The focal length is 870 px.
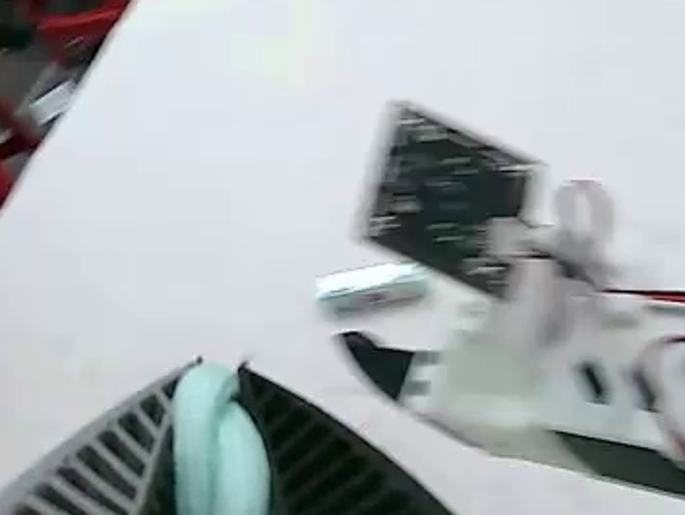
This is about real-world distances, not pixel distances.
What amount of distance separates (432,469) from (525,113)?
0.224 metres

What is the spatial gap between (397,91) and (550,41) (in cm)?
9.8

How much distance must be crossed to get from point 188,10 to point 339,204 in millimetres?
250

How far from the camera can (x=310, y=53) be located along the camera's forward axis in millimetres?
613

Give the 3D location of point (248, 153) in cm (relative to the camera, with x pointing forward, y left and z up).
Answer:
(56.3, 6.1, 6.7)

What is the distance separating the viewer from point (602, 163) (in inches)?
19.59

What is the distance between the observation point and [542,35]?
558 mm

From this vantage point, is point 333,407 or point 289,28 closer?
point 333,407

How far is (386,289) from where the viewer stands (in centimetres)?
47.7

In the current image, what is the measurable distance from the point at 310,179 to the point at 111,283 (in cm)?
14.1

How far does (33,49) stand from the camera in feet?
6.849

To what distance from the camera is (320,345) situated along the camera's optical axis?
1.540 ft

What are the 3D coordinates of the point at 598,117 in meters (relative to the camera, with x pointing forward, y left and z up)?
(0.515, -0.146, 0.081)

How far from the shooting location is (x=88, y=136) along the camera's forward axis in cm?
62.3

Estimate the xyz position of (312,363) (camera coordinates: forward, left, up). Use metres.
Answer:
(0.465, 0.016, -0.056)

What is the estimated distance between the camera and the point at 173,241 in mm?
541

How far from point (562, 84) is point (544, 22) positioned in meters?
0.054

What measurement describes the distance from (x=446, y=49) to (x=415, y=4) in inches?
2.19

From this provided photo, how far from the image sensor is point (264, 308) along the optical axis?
0.494 metres
